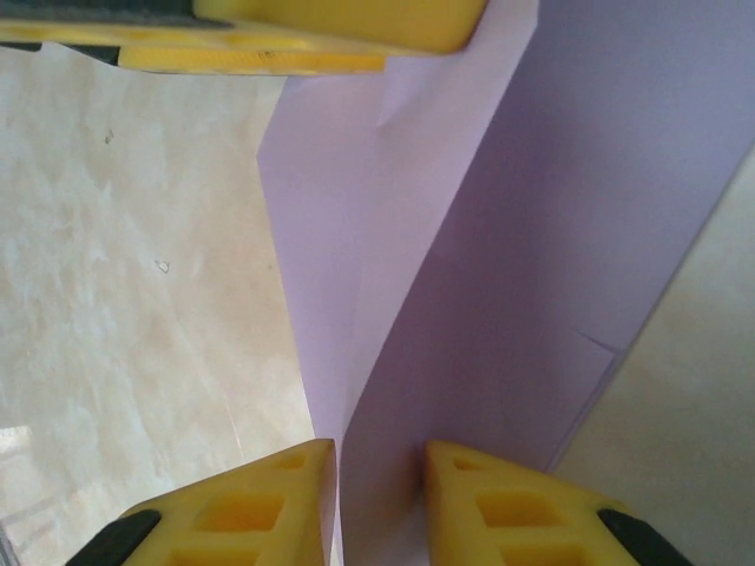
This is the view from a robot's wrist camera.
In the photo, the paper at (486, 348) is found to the right of the gripper.
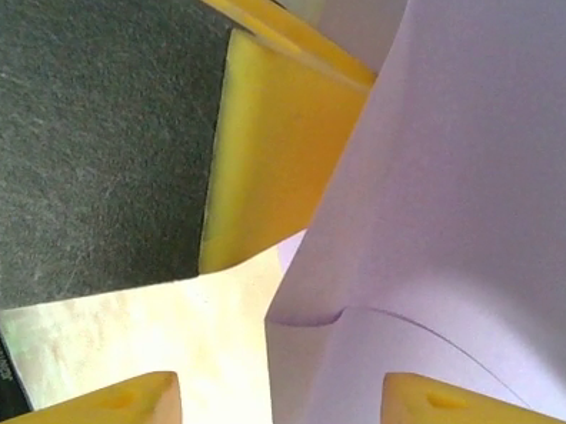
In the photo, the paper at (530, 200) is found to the right of the gripper.
